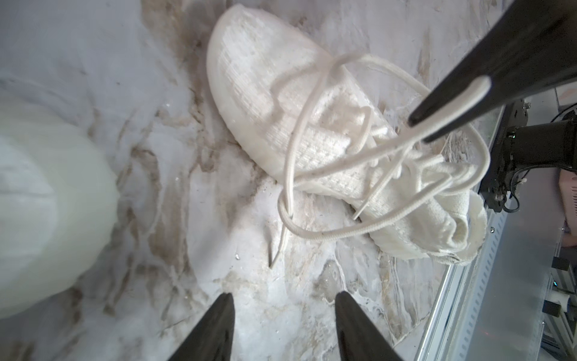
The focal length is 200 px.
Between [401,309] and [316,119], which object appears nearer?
[316,119]

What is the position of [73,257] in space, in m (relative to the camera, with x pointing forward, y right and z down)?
(0.075, -0.078, 0.024)

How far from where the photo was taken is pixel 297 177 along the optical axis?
0.117m

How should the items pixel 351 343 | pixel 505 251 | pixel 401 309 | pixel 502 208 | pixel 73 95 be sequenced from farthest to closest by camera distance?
pixel 505 251 > pixel 502 208 > pixel 401 309 > pixel 73 95 > pixel 351 343

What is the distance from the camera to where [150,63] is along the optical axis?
0.110 metres

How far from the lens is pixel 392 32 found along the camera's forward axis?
203 millimetres

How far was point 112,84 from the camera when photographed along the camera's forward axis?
0.103 m

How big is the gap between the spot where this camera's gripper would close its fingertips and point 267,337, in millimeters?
75

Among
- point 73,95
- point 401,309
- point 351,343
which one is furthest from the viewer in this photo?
point 401,309

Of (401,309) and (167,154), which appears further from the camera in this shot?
(401,309)

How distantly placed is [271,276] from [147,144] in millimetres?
112

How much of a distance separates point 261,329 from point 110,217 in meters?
0.116

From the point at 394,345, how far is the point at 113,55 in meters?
0.327

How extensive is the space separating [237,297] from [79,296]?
0.081m

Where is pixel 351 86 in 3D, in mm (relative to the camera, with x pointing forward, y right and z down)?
(130, 43, -61)

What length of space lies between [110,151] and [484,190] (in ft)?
1.470

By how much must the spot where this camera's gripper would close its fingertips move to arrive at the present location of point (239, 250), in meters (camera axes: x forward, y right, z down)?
(0.040, -0.031, -0.011)

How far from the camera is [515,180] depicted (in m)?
0.338

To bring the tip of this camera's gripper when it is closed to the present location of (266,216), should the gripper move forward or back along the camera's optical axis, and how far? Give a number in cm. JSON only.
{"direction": "forward", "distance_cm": 4.9}

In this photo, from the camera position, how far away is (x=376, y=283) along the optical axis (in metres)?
0.203

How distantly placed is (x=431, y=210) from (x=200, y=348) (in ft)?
0.448

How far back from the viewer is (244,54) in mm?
101

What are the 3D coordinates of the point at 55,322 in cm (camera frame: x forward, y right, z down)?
(9.5, -10.8, 5.9)

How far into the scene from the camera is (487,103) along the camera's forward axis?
0.068 meters

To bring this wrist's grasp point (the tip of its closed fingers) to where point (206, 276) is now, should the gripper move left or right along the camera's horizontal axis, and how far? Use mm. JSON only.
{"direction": "left", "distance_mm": 49}

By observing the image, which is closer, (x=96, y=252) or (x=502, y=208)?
(x=96, y=252)

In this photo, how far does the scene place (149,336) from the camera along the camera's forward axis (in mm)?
113
